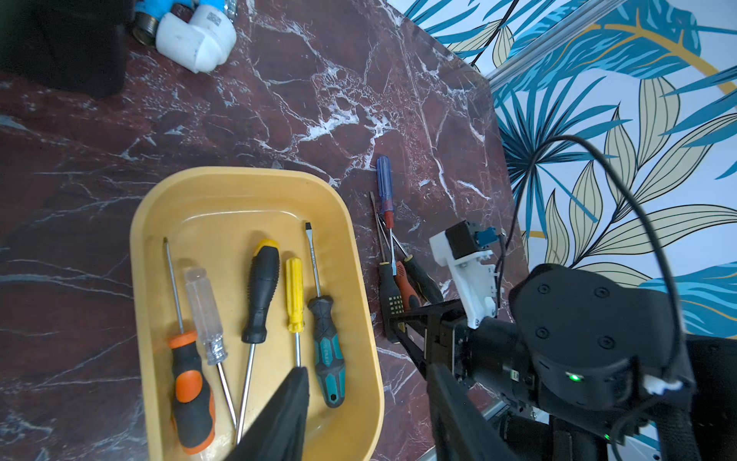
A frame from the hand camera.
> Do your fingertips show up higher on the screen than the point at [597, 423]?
yes
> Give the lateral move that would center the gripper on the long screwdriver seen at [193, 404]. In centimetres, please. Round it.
left by 13
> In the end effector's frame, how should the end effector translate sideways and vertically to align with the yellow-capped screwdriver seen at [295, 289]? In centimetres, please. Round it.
left by 7; down by 8
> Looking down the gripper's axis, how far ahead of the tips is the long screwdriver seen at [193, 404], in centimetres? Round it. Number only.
5
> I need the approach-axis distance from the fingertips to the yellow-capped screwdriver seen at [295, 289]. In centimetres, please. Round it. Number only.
14
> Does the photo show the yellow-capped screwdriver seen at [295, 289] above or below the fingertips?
above
